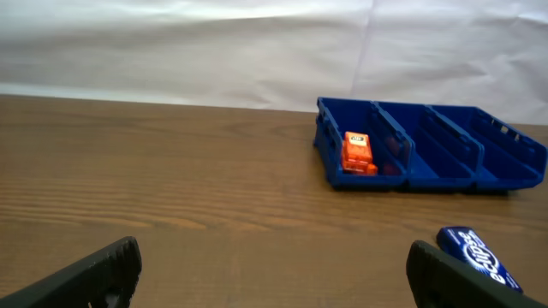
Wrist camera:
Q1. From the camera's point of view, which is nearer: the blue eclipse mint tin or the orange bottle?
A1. The blue eclipse mint tin

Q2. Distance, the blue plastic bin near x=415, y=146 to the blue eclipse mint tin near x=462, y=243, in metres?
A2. Around 0.245m

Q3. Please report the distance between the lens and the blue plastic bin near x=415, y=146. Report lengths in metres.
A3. Around 0.506m

